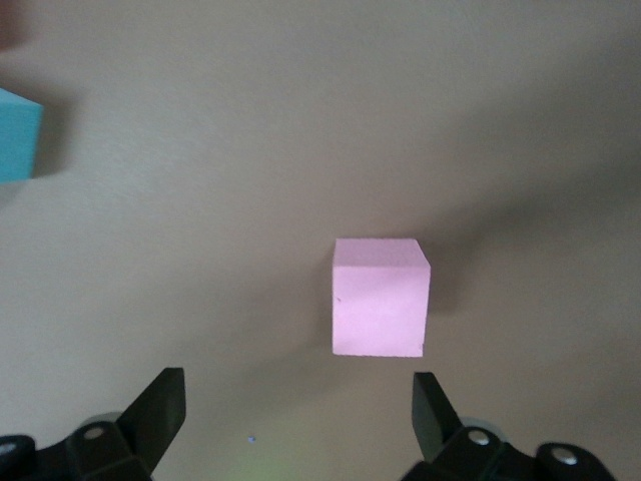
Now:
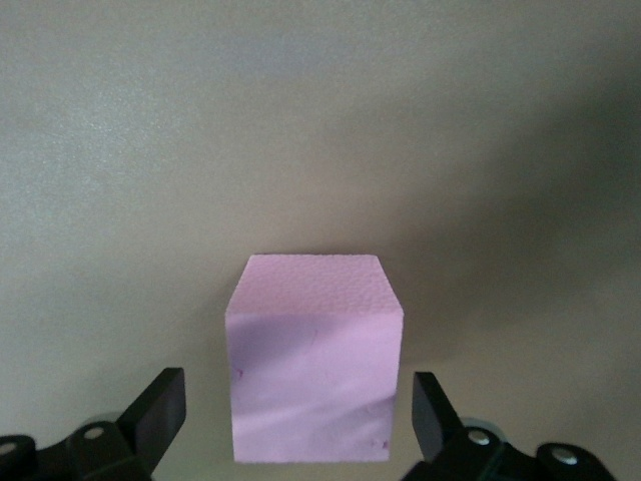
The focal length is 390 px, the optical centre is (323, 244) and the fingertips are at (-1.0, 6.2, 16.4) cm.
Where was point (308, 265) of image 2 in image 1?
[373, 243]
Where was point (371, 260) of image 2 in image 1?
[412, 241]
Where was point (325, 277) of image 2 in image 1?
[384, 250]
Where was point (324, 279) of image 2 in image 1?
[384, 251]
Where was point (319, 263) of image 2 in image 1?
[380, 243]
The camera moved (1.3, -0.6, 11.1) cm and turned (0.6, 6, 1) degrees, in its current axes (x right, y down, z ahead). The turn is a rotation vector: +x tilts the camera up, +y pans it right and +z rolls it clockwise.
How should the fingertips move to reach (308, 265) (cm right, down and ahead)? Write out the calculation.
Same point in image 1: (373, 243)
Lens distortion: small
With the camera's turn undone = (373, 243) rotated by (-0.6, -6, -1) degrees = (332, 247)
Disparity in x = 332 - 308 = 24 px
Pixels from centre = 332 - 323 = 9 px
Depth = (focal length × move right - pixels from centre × move ahead) / disparity = (390 × 1.3 - 9 × 11.1) / 24 = (507 - 99.9) / 24 = 407.1 / 24 = 17.0 cm
Right of the camera = (x - centre x) × depth / focal length = (308 - 323) × 17.0 / 390 = -0.7 cm
Down from the camera = (y - centre y) × depth / focal length = (265 - 244) × 17.0 / 390 = 0.9 cm
From the fingertips = (right, down, depth) - fingertips = (-0.7, 0.9, 17.0) - (-1.0, 6.2, 16.4) = (0.3, -5.3, 0.6) cm
Between the fingers? no
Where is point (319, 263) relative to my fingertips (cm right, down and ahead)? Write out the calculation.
Same point in image 1: (380, 243)
Lens distortion: small, but the parallax is too slight for a reliable depth
Estimated depth ≈ 17.3 cm
Right of the camera = (x - centre x) × depth / focal length = (319 - 323) × 17.3 / 390 = -0.2 cm
Down from the camera = (y - centre y) × depth / focal length = (263 - 244) × 17.3 / 390 = 0.8 cm
From the fingertips = (right, down, depth) - fingertips = (-0.2, 0.8, 17.3) - (-1.0, 6.2, 16.4) = (0.8, -5.4, 0.9) cm
Between the fingers? no
